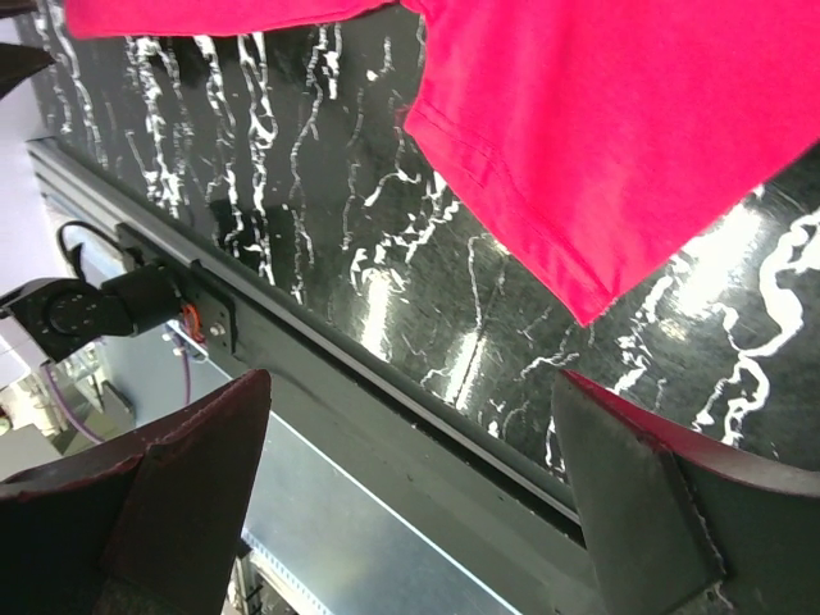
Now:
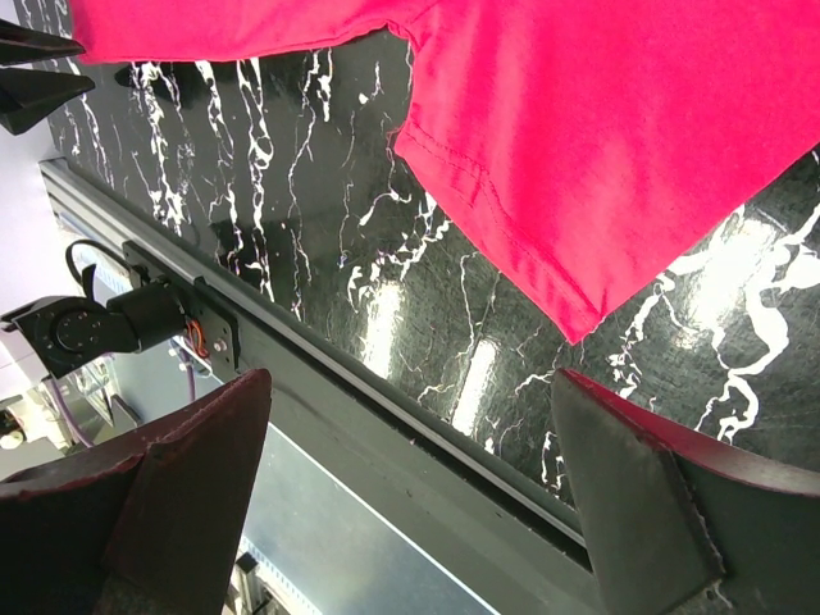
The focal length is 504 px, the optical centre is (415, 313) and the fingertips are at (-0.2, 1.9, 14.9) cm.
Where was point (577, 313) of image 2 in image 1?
[588, 295]
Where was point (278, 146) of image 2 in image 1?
[282, 125]
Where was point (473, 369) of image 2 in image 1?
[479, 352]
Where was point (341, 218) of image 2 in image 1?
[345, 199]
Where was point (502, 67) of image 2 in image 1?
[520, 42]
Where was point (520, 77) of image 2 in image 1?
[538, 53]
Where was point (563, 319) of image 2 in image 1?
[573, 301]
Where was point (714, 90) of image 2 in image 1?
[737, 68]
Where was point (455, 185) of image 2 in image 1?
[466, 164]
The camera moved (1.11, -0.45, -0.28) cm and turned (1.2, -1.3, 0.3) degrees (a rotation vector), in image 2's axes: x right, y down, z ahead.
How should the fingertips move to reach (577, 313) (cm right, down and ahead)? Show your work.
Match in image 1: (588, 295)
Lens distortion: small
Without the rotation = (588, 295) rotated by (-1.2, 1.3, -0.3) degrees = (601, 305)
Parallax in x = 601 - 577 = 24 px
Pixels from centre = 601 - 415 = 186 px
Depth = (focal length * move right - pixels from centre * move ahead) / parallax = (504 * 1.11 - 186 * (-0.28)) / 24 = (559.44 - (-52.08)) / 24 = 611.52 / 24 = 25.5 cm
Right of the camera = (x - centre x) * depth / focal length = (577 - 415) * 25.5 / 504 = 8.2 cm
Down from the camera = (y - centre y) * depth / focal length = (313 - 313) * 25.5 / 504 = 0.0 cm
From the fingertips = (right, down, depth) - fingertips = (8.2, 0.0, 25.5) - (-0.2, 1.9, 14.9) = (8.4, -1.9, 10.6) cm
Between the fingers? no
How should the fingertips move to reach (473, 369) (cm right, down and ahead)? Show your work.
Match in image 1: (479, 352)
Lens distortion: small
Without the rotation = (479, 352) rotated by (-1.2, 1.3, -0.3) degrees = (491, 362)
Parallax in x = 491 - 473 = 18 px
Pixels from centre = 491 - 415 = 76 px
Depth = (focal length * move right - pixels from centre * move ahead) / parallax = (504 * 1.11 - 76 * (-0.28)) / 18 = (559.44 - (-21.28)) / 18 = 580.72 / 18 = 32.3 cm
Right of the camera = (x - centre x) * depth / focal length = (473 - 415) * 32.3 / 504 = 3.7 cm
Down from the camera = (y - centre y) * depth / focal length = (369 - 313) * 32.3 / 504 = 3.6 cm
From the fingertips = (right, down, depth) - fingertips = (3.7, 3.6, 32.3) - (-0.2, 1.9, 14.9) = (3.9, 1.7, 17.4) cm
Between the fingers? no
